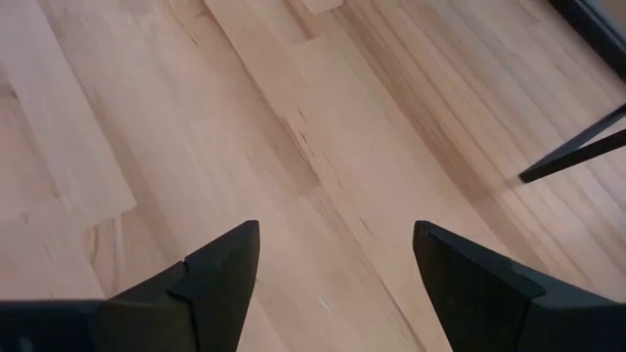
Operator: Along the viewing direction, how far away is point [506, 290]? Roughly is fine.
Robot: 6 cm
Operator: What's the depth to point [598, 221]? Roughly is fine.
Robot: 31 cm
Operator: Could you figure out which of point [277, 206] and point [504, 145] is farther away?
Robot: point [504, 145]
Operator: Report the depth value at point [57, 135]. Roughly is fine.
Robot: 26 cm
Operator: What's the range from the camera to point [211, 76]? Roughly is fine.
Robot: 30 cm
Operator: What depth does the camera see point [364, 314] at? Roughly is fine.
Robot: 25 cm
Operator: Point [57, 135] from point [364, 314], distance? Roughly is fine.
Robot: 29 cm
